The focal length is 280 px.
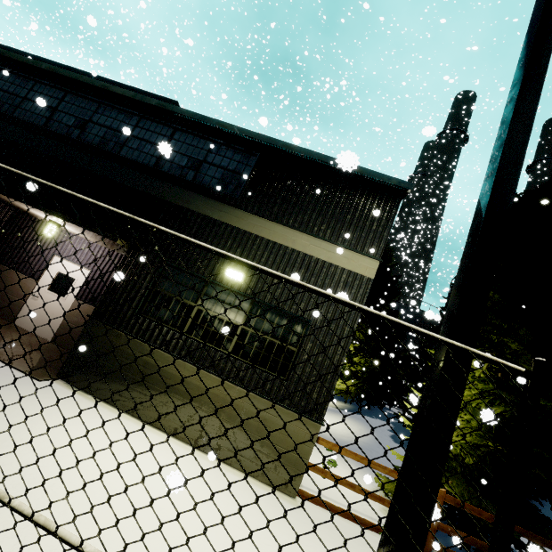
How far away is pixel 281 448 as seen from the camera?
6.00 metres

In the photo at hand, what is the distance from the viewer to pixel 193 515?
4093 millimetres

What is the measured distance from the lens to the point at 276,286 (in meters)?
6.92

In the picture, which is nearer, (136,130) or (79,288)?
(136,130)

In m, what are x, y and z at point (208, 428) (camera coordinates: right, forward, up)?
(-1.46, 6.16, -3.33)

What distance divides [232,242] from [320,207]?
2.44m

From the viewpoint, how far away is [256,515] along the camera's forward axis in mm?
4709

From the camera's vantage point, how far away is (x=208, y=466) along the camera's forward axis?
5.66 m

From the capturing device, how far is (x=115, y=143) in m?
8.38

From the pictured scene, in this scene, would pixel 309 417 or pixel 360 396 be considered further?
pixel 360 396

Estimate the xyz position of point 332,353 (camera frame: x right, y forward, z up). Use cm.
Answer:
(130, 646, -175)

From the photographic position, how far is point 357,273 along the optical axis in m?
6.90

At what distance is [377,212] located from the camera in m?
3.40

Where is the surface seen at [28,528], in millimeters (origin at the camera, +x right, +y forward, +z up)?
(-2536, 2892, -2597)

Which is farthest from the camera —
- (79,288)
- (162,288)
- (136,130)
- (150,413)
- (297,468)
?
(79,288)

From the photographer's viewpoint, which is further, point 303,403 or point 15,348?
point 15,348

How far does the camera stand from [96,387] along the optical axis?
6.49 meters

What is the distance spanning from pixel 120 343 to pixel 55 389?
4.90ft

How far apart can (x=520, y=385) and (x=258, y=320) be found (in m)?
6.71

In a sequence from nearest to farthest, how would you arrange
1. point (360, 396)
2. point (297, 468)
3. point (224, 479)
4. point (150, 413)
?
point (224, 479), point (297, 468), point (150, 413), point (360, 396)

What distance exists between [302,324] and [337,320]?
84 centimetres

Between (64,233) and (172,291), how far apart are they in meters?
5.64

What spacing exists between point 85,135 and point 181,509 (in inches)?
384
